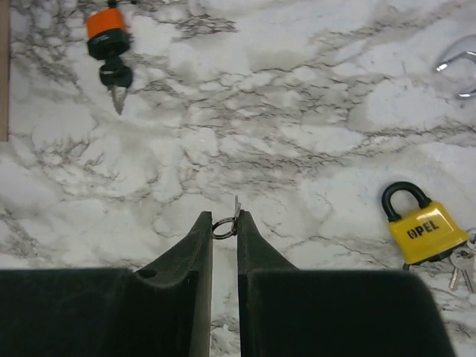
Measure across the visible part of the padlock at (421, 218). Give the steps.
Actual size ≈ 4.4 cm
Opposite edges: (396, 240), (439, 203)
Apparent size = √((439 - 396)² + (240 - 203)²) = 57 px
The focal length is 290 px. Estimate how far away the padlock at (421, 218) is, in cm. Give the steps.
Distance from the camera = focal length · actual size / apparent size = 290 · 4.4 / 57 = 22.4 cm
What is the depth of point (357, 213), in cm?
26.9
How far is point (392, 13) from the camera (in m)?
0.253
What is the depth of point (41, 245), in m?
0.382
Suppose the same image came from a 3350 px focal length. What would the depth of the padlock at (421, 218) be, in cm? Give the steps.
Distance from the camera = focal length · actual size / apparent size = 3350 · 4.4 / 57 = 258.6 cm
